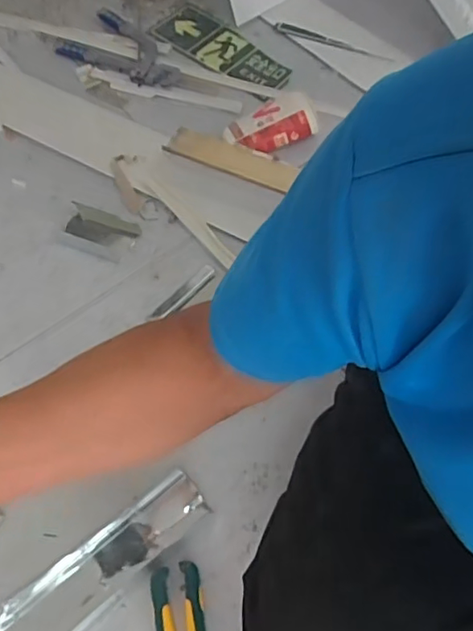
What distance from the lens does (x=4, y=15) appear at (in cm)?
117.5

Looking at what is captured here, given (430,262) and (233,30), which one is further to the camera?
(233,30)

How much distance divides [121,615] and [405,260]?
2.079 feet

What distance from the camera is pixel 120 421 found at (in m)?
0.365

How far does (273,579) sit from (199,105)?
0.904 metres

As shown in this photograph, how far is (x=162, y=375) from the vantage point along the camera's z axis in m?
0.373

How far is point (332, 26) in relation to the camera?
40.00 inches

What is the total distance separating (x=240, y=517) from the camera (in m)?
0.712

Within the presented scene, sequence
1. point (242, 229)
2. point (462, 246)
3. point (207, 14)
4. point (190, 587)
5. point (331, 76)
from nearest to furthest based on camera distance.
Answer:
point (462, 246) → point (190, 587) → point (242, 229) → point (331, 76) → point (207, 14)

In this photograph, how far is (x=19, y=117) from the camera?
1068 mm

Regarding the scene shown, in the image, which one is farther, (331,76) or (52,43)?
(52,43)

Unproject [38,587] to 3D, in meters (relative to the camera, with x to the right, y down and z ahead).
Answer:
(-0.243, 0.333, 0.696)

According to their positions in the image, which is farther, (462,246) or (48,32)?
(48,32)

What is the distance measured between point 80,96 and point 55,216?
0.275 meters

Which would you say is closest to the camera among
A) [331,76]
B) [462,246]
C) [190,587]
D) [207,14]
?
[462,246]

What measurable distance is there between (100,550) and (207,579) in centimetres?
13.9

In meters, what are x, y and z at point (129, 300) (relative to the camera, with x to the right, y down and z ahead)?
(-0.165, -0.023, 0.870)

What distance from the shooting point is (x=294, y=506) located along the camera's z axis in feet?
1.323

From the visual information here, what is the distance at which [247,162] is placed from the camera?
87.7 cm

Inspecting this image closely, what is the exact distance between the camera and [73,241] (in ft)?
3.054

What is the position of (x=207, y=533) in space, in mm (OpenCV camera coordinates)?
(-36, 272, 704)

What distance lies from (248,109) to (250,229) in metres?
0.289

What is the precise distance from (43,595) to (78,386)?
46.3 cm
